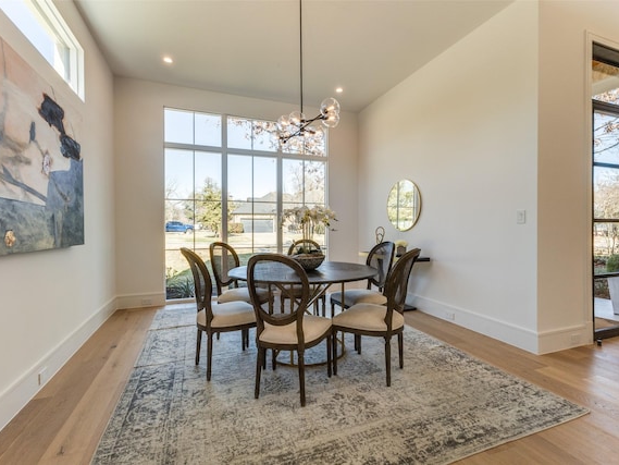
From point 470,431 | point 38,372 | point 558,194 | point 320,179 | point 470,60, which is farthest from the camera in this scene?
point 320,179

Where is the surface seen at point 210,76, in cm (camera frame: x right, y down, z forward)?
(-138, -218, 431)

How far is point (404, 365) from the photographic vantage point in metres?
2.50

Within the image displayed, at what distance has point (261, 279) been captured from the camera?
211cm

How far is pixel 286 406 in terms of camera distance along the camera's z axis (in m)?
1.96

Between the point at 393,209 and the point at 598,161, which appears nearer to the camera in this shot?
the point at 598,161

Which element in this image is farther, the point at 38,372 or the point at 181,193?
the point at 181,193

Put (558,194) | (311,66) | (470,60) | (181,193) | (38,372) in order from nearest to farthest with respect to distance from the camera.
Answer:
(38,372) < (558,194) < (470,60) < (311,66) < (181,193)

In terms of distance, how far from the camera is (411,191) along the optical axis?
428 centimetres

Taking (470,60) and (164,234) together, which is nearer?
(470,60)

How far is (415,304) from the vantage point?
4197 millimetres

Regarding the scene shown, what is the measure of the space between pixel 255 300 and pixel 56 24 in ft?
9.76

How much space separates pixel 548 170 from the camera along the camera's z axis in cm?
272

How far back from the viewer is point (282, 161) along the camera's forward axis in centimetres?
531

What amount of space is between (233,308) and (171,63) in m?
3.37

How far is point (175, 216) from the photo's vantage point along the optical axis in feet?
15.4

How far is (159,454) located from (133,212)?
3679mm

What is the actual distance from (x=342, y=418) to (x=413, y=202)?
123 inches

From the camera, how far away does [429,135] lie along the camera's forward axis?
13.0 ft

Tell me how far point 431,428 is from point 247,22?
3.79 meters

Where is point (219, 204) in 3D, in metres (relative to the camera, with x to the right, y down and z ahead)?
(-1.43, -0.45, 4.90)

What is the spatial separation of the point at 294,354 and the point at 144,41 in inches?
148

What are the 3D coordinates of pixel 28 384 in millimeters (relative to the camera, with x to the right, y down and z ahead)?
(-1875, 1018, 2090)
